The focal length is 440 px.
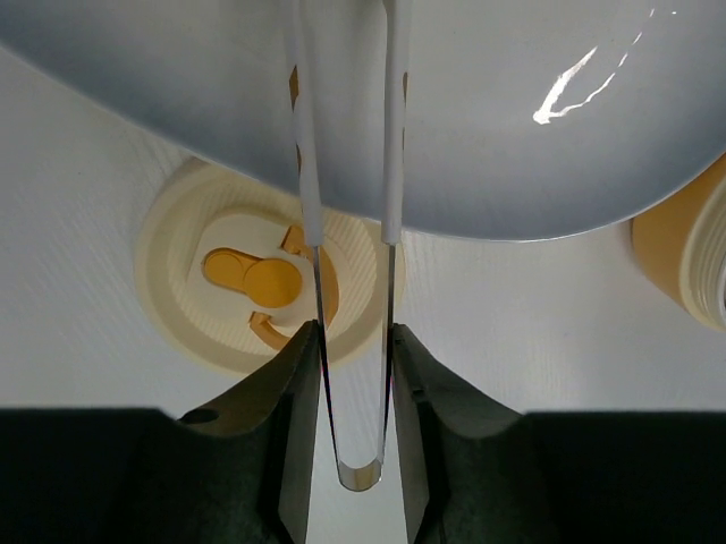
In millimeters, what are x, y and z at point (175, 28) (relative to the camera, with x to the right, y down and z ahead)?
(-62, -81, 143)

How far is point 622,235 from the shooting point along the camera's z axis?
0.23 m

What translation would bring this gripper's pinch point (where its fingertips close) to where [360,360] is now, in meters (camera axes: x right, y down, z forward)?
(-0.001, 0.026, 0.090)

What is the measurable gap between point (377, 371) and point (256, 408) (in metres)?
0.17

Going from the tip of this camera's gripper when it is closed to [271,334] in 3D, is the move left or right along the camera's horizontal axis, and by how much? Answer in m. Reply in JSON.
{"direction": "left", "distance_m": 0.040}

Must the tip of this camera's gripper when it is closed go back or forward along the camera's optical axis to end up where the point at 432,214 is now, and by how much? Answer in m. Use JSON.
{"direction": "forward", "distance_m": 0.025}

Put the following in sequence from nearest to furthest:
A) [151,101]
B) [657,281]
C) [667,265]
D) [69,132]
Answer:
[151,101], [69,132], [667,265], [657,281]

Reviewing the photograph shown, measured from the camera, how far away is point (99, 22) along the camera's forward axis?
135mm

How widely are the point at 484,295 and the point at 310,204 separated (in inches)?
4.91

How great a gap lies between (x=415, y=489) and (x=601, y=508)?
0.183ft

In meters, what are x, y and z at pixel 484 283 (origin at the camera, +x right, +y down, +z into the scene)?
(0.062, 0.004, 0.229)

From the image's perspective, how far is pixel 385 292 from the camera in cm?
20.8

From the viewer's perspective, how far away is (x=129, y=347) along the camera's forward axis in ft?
0.71

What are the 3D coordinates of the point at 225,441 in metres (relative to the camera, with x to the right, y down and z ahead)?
(-0.014, 0.016, 0.043)

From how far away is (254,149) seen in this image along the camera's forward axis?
153mm

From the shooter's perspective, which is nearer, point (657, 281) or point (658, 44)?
point (658, 44)

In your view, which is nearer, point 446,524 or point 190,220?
point 446,524

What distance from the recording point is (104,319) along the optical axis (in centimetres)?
20.7

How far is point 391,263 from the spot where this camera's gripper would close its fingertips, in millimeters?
62

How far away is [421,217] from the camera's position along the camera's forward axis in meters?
0.17

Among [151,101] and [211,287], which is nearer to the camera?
[151,101]

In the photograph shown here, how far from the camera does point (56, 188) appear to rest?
0.570ft

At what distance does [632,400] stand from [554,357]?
83 mm

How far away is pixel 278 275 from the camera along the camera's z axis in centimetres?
18.8

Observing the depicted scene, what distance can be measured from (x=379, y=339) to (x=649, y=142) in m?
0.15

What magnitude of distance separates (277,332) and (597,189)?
153 millimetres

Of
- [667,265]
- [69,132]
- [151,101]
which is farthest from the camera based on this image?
[667,265]
